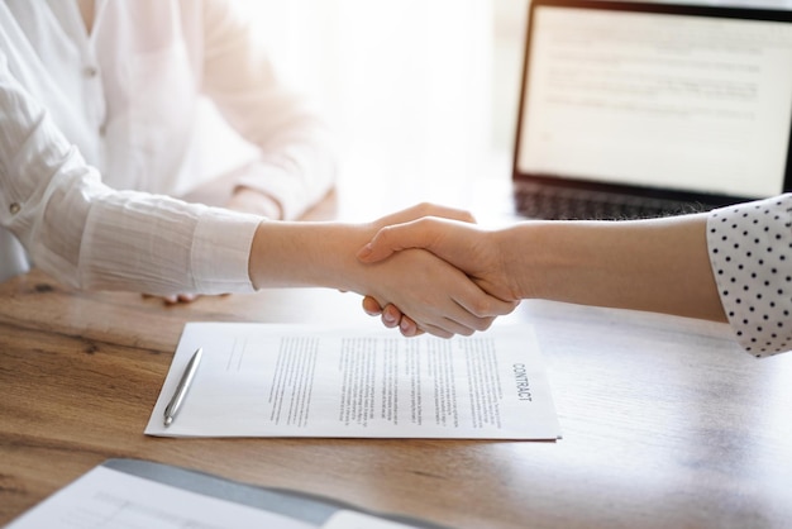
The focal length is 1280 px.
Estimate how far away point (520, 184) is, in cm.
140.9
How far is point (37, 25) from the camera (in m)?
1.183
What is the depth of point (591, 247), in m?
0.994
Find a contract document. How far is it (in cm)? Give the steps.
Location: (358, 384)
Opposite edges: (168, 380), (548, 387)
Apparent size = sqrt((548 - 168)^2 + (387 - 380)^2) = 380 px
Actual size: about 29.5 cm
Depth = focal length * actual size / apparent size = 1280 * 29.5 / 380 = 99.4 cm
